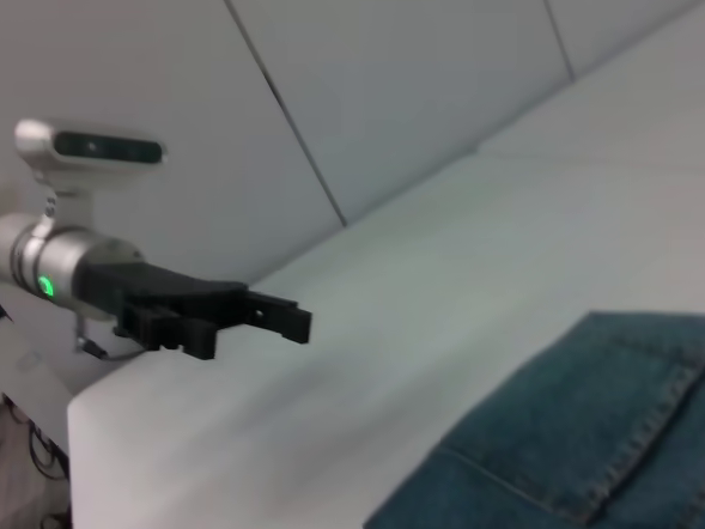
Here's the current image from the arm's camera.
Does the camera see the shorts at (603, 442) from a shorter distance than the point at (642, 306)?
yes
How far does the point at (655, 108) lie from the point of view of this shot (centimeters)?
79.4 cm
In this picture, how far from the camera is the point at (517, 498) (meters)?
0.384 m
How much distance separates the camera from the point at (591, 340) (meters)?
0.476 m
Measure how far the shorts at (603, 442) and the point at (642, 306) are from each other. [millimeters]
131 mm
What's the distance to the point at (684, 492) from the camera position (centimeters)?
33.8 cm
